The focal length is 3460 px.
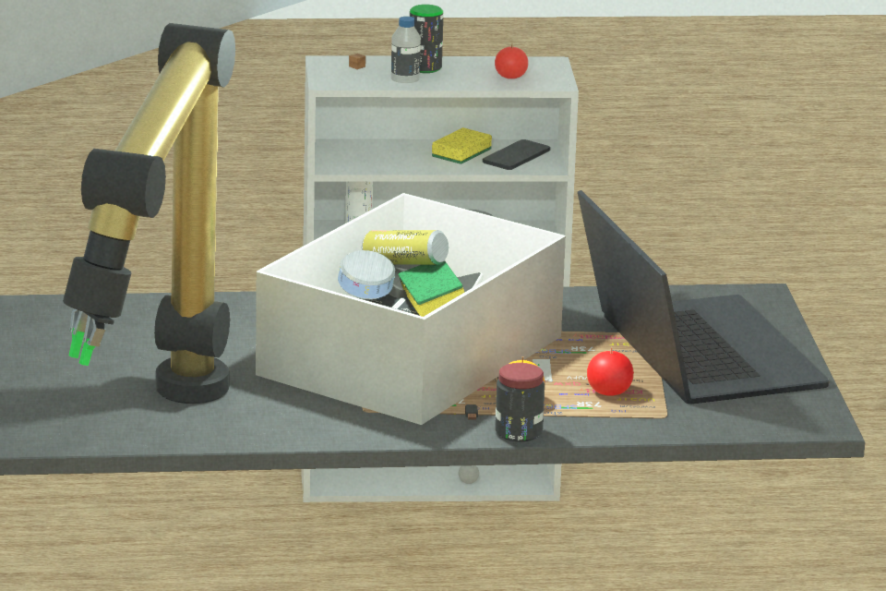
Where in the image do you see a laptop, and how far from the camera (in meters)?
[709, 328], 5.429 meters

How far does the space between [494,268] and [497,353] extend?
22.7cm

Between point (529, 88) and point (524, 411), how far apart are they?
1.733 metres

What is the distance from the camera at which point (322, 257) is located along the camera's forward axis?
531.8cm

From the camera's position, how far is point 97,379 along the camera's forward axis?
205.46 inches

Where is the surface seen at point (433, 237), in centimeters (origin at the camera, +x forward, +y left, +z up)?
(527.4, 1.5, 8.8)

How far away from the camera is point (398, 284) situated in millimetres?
5348

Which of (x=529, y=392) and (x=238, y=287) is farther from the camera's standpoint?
(x=238, y=287)

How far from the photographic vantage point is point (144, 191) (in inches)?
180.60

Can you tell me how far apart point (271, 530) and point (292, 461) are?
1.856 metres

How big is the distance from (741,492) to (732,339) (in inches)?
67.33

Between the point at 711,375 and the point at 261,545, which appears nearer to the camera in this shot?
the point at 711,375

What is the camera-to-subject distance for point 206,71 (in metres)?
4.938

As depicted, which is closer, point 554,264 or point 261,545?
point 554,264

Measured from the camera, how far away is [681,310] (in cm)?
549.1

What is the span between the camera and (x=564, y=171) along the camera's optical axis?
674.6 cm

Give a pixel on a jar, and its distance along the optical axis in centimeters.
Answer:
(520, 402), 502.6 centimeters

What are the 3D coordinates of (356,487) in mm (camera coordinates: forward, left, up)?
(7006, 175, -388)

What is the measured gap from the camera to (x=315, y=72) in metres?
6.718
